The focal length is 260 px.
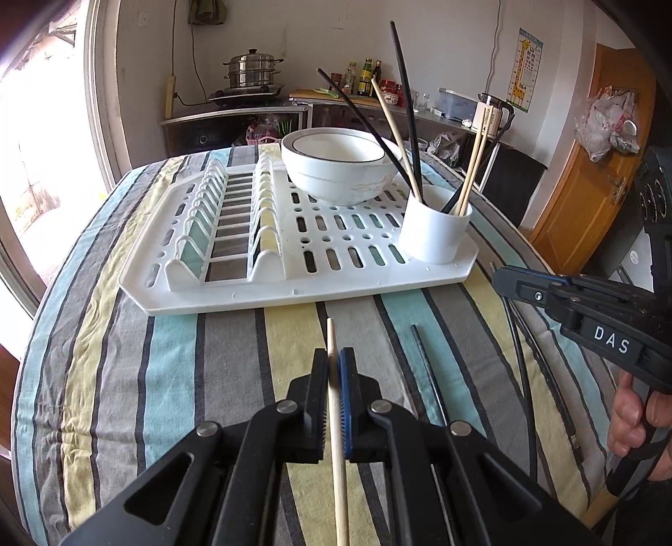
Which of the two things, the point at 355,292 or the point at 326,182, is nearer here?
the point at 355,292

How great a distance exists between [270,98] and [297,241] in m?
1.055

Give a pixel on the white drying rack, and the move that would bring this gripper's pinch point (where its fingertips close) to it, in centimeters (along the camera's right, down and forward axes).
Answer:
(294, 294), offset (-3.0, -3.0, 7.9)

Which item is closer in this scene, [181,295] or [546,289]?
[546,289]

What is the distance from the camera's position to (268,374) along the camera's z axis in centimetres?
17.3

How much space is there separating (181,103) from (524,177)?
2243 millimetres

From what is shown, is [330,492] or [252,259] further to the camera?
[252,259]

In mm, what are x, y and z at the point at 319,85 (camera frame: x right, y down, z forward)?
(-71, -1185, 1160)

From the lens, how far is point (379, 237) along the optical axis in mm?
279

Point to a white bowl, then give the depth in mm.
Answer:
(338, 168), 245 mm

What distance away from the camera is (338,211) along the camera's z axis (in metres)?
0.311

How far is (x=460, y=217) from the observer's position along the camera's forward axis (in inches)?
8.27

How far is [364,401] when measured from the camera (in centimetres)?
8.2

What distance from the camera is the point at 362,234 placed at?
0.281 m

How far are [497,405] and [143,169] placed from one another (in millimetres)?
689

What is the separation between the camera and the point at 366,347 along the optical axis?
195 mm

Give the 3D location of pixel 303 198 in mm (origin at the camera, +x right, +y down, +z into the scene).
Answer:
(-38, -120, 326)

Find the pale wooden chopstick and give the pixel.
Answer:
[337, 424]

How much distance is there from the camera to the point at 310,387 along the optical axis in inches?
3.49
